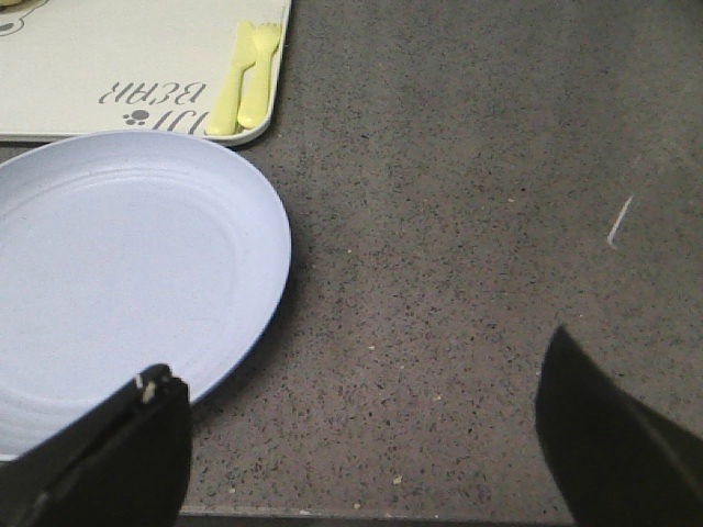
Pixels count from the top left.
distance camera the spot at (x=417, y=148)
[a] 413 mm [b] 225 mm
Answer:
[a]
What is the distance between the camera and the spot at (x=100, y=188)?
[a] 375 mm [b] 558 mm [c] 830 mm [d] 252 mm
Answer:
[a]
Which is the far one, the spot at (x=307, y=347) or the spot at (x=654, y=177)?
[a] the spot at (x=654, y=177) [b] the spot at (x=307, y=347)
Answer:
[a]
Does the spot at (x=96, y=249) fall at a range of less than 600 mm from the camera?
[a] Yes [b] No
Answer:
[a]
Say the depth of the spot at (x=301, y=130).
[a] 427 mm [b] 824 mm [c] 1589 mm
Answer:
[a]
